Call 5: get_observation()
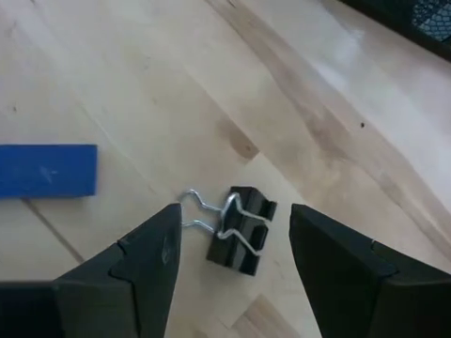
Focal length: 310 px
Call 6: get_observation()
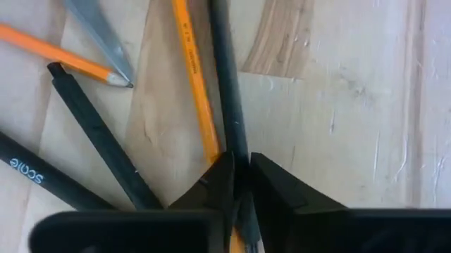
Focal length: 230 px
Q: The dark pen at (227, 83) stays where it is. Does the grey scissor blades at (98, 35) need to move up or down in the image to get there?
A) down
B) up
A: A) down
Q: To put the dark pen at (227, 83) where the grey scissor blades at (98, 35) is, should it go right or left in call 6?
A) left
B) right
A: A) left
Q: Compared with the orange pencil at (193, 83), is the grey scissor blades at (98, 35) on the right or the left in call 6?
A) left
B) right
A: A) left
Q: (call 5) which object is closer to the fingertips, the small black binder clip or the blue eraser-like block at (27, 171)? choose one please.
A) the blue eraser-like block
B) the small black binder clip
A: B) the small black binder clip
